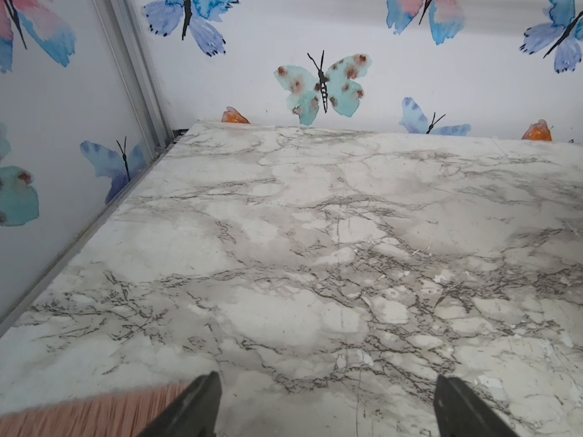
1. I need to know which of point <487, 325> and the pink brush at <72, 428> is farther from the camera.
point <487, 325>
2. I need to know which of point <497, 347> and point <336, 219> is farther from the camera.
point <336, 219>
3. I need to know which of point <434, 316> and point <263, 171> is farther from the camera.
point <263, 171>
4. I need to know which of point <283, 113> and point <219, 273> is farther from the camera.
point <283, 113>
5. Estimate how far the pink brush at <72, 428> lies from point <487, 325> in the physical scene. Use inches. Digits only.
11.3
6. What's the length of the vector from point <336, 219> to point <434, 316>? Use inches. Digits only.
5.4
